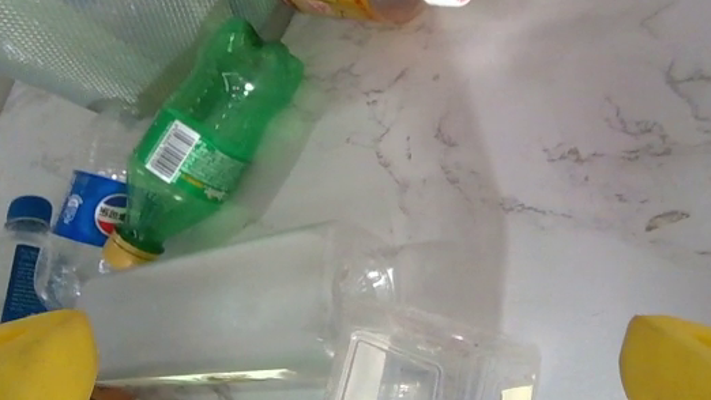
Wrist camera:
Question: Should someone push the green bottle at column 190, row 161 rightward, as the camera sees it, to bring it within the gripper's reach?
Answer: Yes.

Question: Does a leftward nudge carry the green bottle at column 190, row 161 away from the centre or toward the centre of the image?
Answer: Away from the centre.

